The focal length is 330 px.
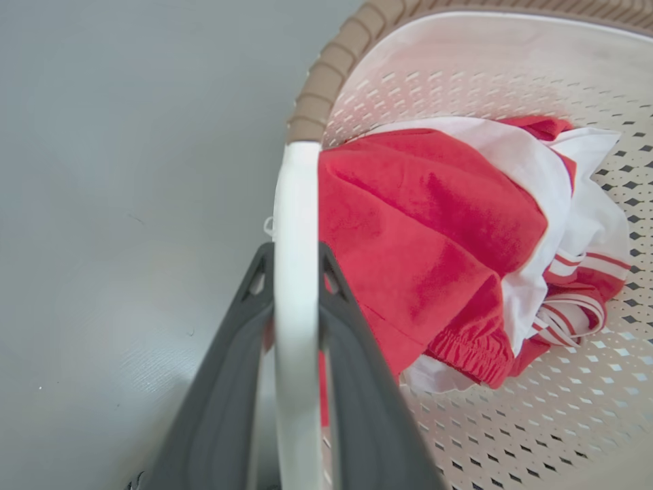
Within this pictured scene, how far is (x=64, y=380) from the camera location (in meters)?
0.192

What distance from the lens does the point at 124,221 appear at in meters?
0.194

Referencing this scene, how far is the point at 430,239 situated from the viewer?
0.155 metres

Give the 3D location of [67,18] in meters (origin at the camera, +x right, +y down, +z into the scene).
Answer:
(-0.174, -0.154, 0.192)

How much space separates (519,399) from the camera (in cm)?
23.3

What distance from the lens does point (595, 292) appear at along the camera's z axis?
0.250 m

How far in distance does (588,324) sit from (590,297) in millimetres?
21

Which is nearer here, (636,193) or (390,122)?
(390,122)

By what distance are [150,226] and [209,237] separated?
3.8 cm

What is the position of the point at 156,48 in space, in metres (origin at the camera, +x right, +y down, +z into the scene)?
(-0.107, -0.125, 0.191)

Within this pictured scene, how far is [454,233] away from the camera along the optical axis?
16.9cm

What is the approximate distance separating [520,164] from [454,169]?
46 millimetres

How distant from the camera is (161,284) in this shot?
20.6 centimetres

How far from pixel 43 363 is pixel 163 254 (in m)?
0.103

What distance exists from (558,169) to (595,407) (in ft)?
0.503

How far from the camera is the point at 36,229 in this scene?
177mm

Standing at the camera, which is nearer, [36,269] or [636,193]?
[36,269]

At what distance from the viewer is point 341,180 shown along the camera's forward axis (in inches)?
5.60

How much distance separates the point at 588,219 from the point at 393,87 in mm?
180

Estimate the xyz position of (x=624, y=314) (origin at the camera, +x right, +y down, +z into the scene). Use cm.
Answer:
(20.8, 4.8, 25.1)
